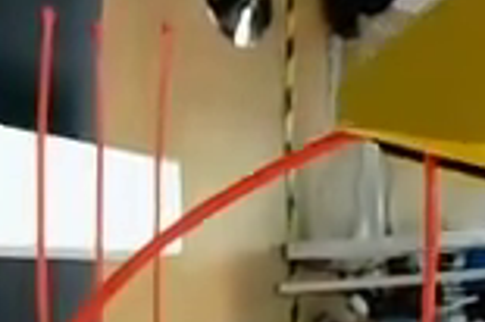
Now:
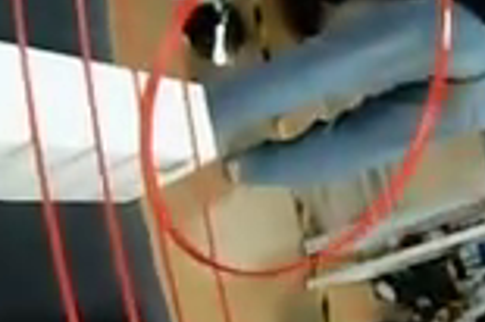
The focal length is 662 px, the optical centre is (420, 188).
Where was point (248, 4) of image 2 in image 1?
out of view
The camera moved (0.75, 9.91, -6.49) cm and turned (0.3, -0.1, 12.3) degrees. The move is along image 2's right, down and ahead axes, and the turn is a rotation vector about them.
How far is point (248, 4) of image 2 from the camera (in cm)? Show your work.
In image 1: out of view, so can't triangulate
Estimated depth ≈ 233.2 cm
